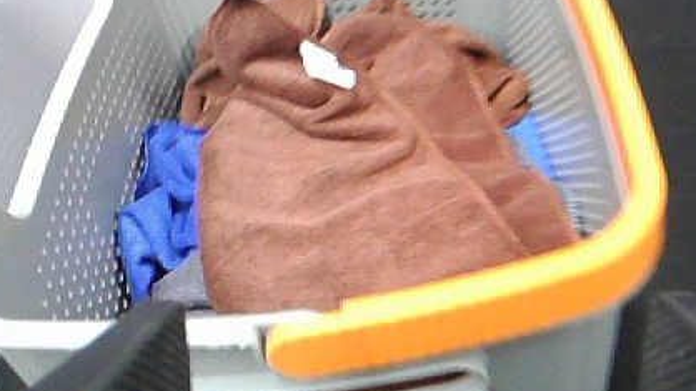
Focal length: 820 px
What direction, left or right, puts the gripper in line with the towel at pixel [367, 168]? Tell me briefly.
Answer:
Easy: left.
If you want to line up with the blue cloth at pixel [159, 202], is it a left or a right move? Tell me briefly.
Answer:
The blue cloth? left.
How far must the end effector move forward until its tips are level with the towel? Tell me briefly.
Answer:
It's 12.8 inches.
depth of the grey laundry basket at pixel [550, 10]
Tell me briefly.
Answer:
Roughly 17.3 inches from the viewpoint.
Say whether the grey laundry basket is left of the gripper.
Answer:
No
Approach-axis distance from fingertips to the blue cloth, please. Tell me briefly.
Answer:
12.8 inches along the approach axis.
